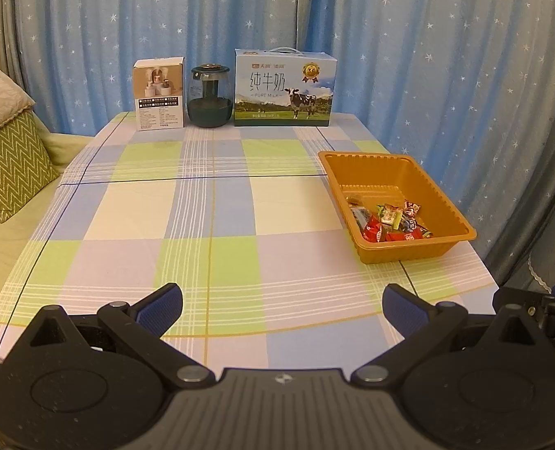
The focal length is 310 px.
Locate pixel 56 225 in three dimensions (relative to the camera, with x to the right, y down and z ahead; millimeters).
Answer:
(-405, 5, 457)

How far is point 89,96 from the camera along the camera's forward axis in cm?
112.5

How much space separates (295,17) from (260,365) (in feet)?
3.02

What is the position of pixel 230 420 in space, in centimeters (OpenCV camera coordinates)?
(-0.9, 3.6, 4.8)

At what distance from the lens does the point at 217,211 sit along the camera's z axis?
20.74 inches

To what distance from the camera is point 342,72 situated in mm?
924

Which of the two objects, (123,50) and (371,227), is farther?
(123,50)

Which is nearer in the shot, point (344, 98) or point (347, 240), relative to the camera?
point (347, 240)

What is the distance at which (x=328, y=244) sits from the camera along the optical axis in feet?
1.58

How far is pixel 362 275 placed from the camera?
43.6 centimetres

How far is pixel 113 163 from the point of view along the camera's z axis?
0.62 metres

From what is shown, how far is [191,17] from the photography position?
871 mm

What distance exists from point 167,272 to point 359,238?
0.885 ft

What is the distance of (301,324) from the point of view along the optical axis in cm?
36.8

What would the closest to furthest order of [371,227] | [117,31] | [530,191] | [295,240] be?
[371,227], [295,240], [117,31], [530,191]

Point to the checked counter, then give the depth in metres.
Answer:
(225, 215), 0.521 metres

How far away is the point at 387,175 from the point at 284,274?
342mm

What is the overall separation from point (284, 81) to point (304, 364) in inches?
27.32
